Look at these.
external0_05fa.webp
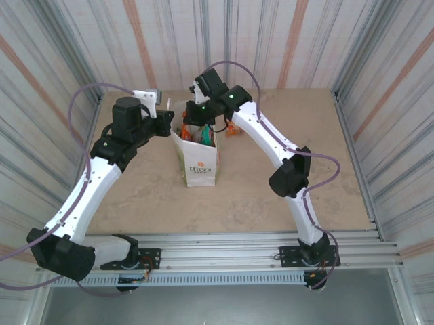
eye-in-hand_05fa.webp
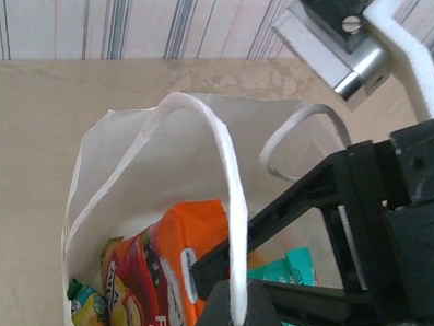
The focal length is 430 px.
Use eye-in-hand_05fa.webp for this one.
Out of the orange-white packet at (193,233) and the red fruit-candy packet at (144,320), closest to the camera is the orange-white packet.
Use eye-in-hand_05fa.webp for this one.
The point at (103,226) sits 26.8 cm from the camera.
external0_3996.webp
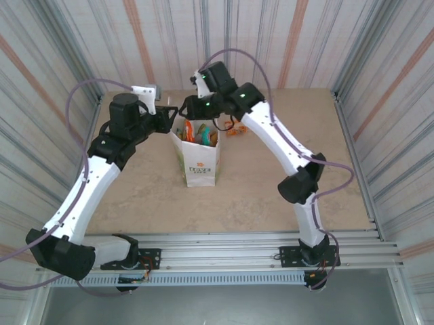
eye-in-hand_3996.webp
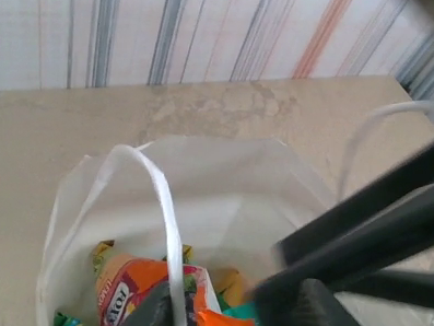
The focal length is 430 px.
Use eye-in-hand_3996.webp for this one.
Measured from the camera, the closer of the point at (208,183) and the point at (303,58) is the point at (208,183).
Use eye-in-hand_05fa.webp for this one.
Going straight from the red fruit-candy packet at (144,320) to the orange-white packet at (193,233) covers 6.4 cm.
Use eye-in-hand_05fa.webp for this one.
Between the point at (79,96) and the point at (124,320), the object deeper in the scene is the point at (79,96).
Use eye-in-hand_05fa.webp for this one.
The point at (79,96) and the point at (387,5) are 45.4 cm apart.
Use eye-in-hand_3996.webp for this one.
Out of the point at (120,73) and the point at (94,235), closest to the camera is the point at (94,235).
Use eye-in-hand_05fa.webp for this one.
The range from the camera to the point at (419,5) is 70.1 cm.
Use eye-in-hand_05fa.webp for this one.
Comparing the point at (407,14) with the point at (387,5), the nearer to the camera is the point at (387,5).
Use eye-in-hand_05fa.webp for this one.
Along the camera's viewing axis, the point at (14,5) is 47.2 cm out.
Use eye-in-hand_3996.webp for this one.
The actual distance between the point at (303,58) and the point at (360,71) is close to 15.8 cm.
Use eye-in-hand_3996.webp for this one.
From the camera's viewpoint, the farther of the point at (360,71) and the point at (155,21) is the point at (360,71).
